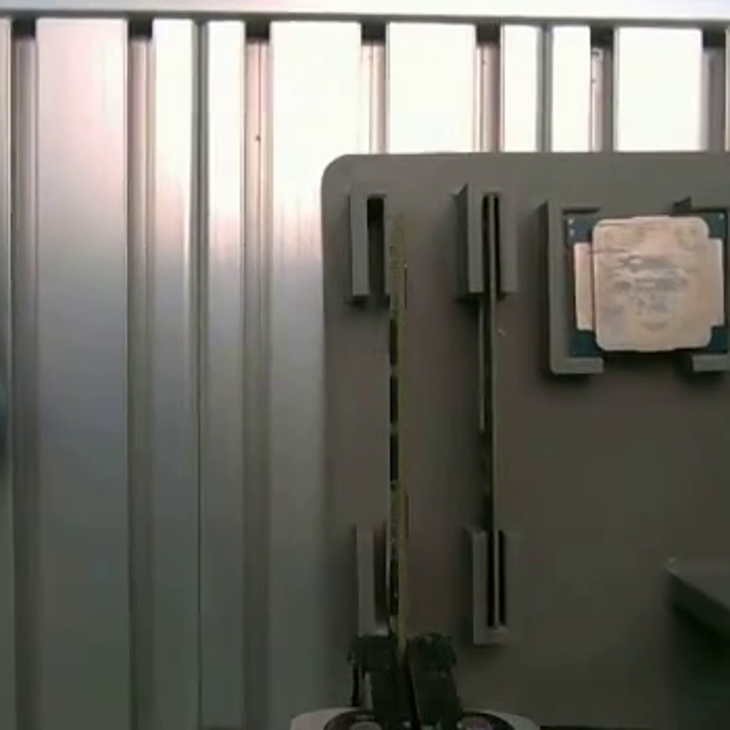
The square silver processor is roughly 0.049 metres across.
The square silver processor appears at a camera distance of 0.266 metres.
